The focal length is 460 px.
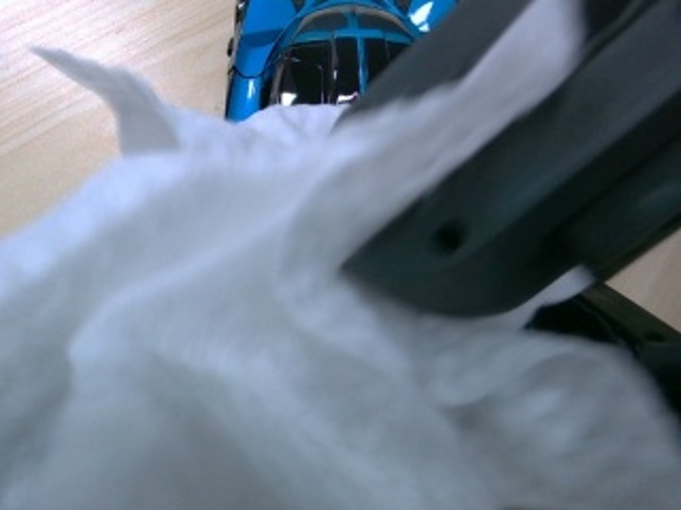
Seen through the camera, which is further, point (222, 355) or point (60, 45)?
point (60, 45)

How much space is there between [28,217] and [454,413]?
0.387ft

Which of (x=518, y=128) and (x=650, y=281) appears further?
(x=650, y=281)

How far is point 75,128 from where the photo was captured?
0.436 feet

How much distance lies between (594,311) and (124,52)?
0.16 m

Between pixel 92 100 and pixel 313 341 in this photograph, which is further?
pixel 92 100

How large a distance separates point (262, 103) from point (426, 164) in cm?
7.4

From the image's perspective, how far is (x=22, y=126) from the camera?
0.13 metres

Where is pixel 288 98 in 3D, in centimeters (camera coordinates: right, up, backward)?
(-1.1, 3.4, -9.9)

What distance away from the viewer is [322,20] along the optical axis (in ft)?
0.40

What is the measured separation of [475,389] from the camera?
0.05 m

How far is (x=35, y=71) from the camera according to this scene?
0.475ft

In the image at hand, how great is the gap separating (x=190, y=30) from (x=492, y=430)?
0.16 meters

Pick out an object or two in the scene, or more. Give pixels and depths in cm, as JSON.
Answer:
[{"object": "white wipe", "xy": [211, 362], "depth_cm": 4.7}, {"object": "blue toy car", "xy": [328, 47], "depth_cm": 10.5}]

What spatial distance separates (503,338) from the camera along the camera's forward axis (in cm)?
5.3

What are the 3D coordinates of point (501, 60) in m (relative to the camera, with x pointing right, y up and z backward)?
(0.013, 0.015, -0.037)

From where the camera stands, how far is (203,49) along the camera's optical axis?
15.4cm

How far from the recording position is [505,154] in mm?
38
